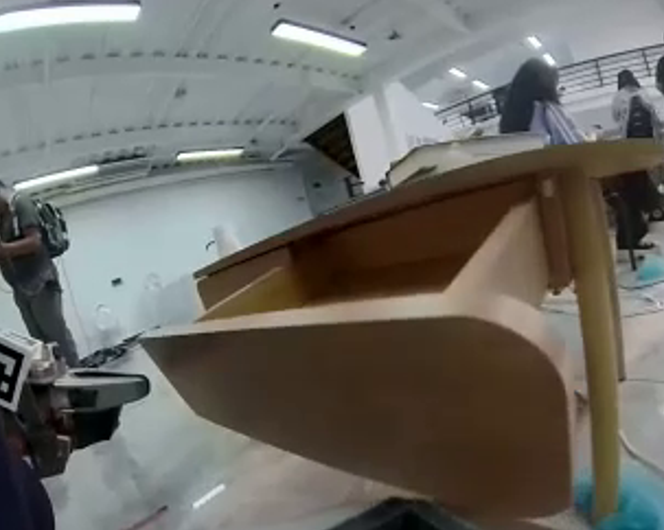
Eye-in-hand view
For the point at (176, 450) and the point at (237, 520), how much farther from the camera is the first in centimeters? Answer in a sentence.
The additional distance from the camera to the point at (176, 450), beyond the point at (237, 520), is 40.4 centimeters.
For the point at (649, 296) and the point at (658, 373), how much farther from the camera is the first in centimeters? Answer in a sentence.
The additional distance from the camera to the point at (649, 296), beyond the point at (658, 373), is 39.0 centimeters.
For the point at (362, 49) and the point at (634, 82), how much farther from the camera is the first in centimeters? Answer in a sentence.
The additional distance from the camera to the point at (362, 49), beyond the point at (634, 82), is 148.8 centimeters.
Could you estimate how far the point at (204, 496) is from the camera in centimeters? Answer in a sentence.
The estimated depth of the point at (204, 496) from the camera is 63.8 centimeters.
